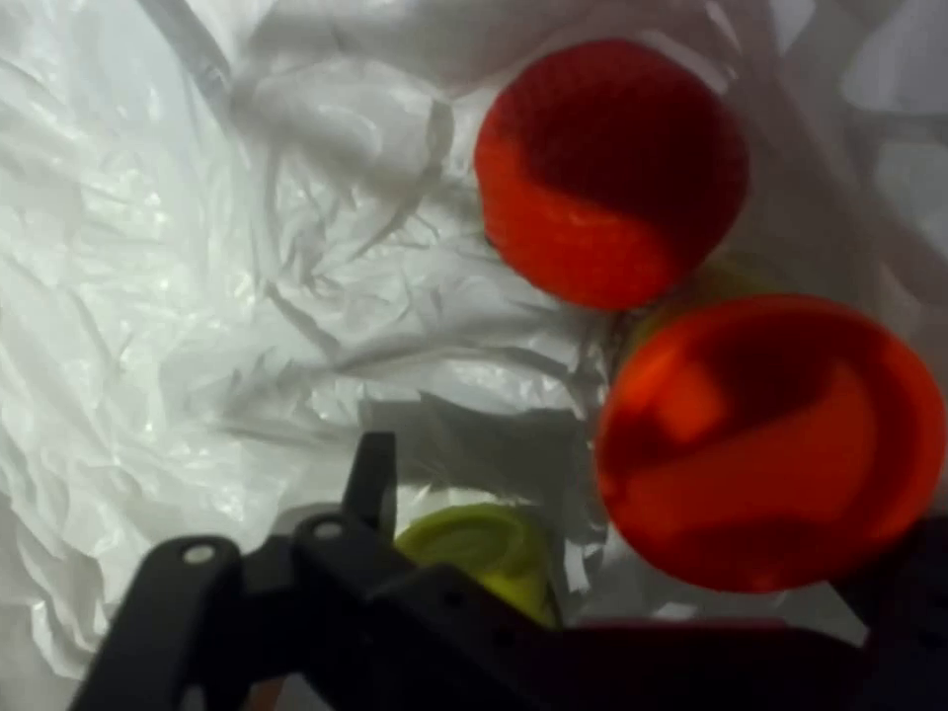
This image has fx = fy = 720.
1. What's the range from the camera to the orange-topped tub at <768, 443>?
About 4.5 in.
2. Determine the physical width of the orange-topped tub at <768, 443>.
Just about 2.0 in.
